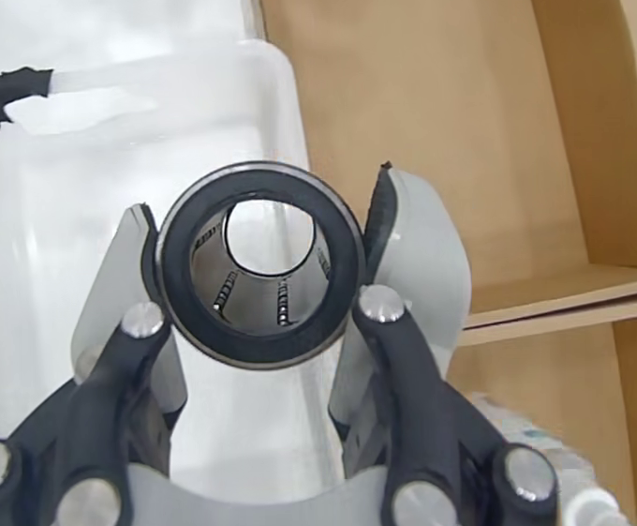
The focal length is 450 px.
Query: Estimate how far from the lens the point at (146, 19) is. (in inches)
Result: 11.3 in.
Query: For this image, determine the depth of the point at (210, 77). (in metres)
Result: 0.226 m.
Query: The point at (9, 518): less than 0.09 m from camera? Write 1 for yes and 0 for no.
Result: 1
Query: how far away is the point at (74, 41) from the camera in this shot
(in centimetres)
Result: 28.2 cm.
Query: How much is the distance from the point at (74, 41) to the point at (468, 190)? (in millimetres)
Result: 296 mm.
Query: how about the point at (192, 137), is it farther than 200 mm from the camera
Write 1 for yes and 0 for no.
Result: 1
